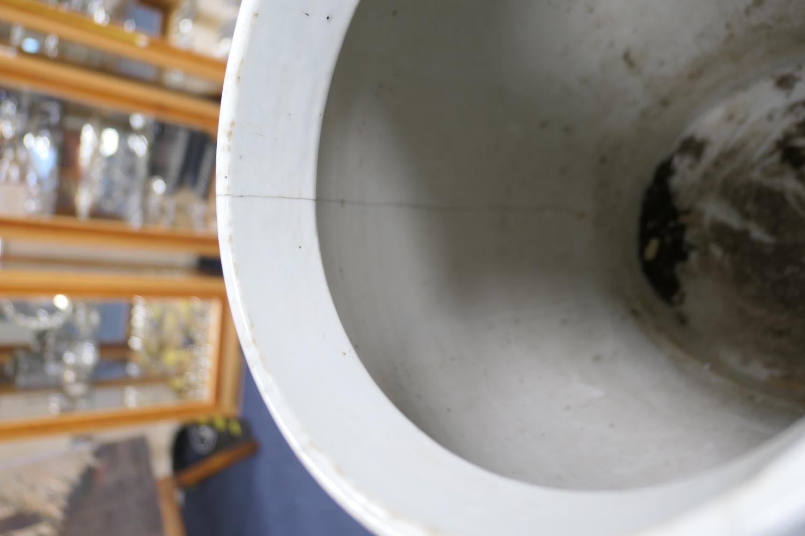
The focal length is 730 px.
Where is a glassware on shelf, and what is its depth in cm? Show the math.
Location: (112, 170)
Edges: (107, 217), (132, 116)
Size in the image = √((132 − 107)² + (217 − 116)²) = 104 px
True size ≈ 23.0 cm
Distance from the camera = focal length × true size / size in the image = 730 × 23.0 / 104 = 161.4 cm
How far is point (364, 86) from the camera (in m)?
0.80
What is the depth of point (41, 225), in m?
1.44
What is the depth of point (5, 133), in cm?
149.5
